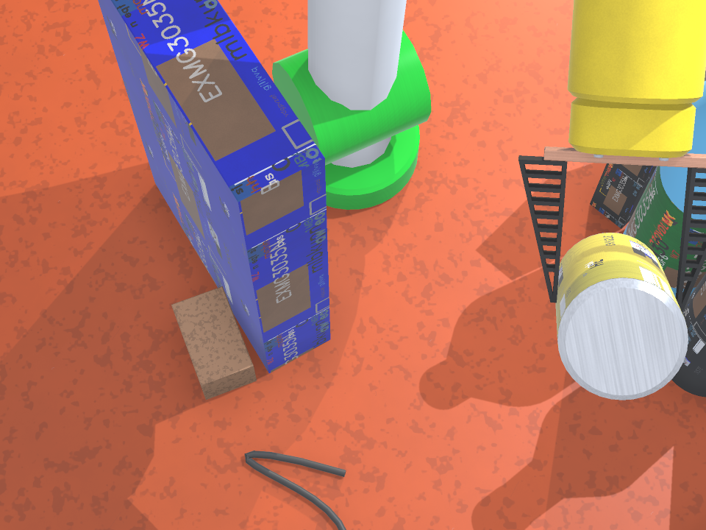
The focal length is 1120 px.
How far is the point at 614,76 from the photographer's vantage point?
57.2 cm

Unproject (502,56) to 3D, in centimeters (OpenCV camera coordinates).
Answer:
(14.7, -20.4, 109.5)

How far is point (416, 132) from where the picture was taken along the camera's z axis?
1.018 m

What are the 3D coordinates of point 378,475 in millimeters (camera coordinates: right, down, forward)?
(21, 173, 918)

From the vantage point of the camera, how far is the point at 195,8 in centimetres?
73.6

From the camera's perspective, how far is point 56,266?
99.6 cm

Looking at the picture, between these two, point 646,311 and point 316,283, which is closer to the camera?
point 646,311

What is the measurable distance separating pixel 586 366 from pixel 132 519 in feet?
1.522

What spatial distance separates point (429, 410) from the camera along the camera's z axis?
941 mm

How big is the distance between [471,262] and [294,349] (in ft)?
0.599

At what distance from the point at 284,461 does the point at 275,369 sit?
3.18 inches

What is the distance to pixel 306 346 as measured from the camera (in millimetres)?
948

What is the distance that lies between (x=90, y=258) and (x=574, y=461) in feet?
1.500

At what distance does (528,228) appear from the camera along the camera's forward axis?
1.015m

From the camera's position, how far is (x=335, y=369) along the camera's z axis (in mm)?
956

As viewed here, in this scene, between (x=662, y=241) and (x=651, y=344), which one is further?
(x=662, y=241)

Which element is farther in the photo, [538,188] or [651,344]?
[538,188]

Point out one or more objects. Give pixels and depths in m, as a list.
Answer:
- can (618, 318): 0.572 m
